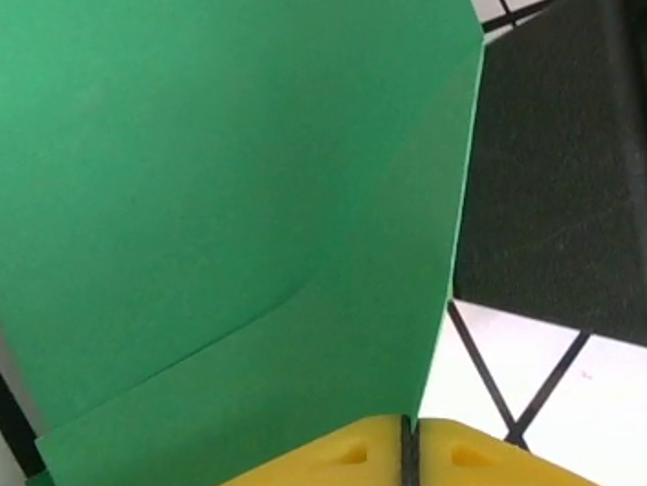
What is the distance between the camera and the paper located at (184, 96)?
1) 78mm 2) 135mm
2
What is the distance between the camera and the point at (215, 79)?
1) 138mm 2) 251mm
1
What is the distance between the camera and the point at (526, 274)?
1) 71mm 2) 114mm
2
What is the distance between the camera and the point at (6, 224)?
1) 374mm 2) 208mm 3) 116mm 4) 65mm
3
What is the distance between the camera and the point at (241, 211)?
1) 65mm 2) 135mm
2
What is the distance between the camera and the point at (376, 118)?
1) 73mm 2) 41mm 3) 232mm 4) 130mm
4
